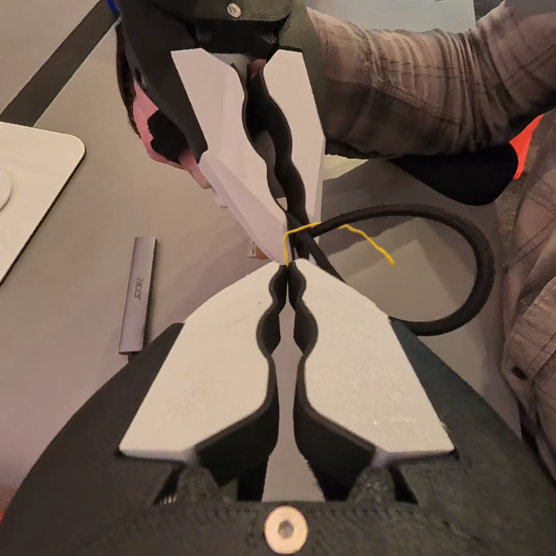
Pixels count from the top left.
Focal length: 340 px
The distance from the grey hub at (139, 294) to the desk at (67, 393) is 10.1 cm.
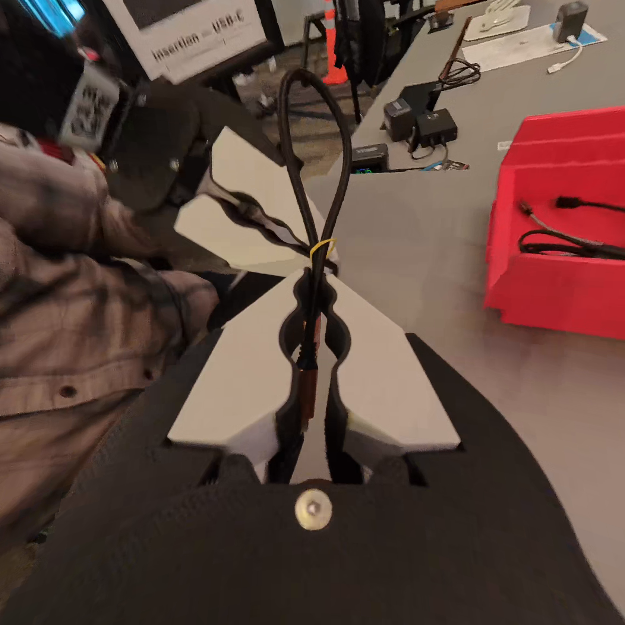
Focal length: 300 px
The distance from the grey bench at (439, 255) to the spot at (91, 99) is 34.8 cm.
